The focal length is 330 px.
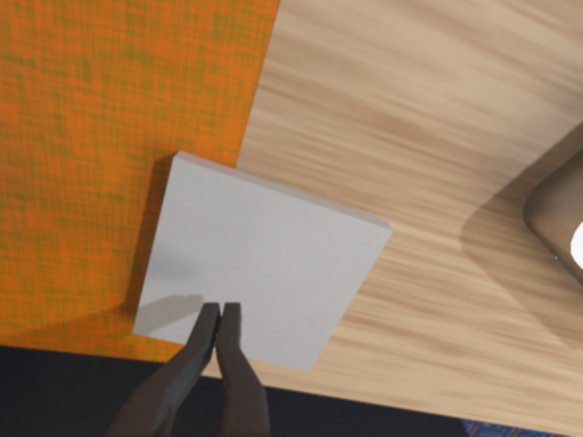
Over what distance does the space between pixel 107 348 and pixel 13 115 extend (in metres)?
0.135

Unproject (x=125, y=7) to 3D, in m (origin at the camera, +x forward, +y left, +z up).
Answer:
(0.119, 0.060, 0.077)

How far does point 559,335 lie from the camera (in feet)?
0.698

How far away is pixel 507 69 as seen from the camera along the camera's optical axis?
13.6 centimetres

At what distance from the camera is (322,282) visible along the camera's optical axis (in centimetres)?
16.9

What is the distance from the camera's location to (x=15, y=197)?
0.489 feet

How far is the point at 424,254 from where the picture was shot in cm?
17.7

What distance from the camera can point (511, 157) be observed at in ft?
0.505

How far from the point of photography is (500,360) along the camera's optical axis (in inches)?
8.69

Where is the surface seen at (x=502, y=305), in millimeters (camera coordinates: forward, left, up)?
(198, -128, -53)

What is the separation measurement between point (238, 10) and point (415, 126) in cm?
8.6

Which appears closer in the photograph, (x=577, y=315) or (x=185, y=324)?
(x=185, y=324)

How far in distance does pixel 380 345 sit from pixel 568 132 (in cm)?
15.0

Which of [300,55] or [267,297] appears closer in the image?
[300,55]

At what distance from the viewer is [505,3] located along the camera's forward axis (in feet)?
0.410

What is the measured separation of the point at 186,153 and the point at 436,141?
11.2cm

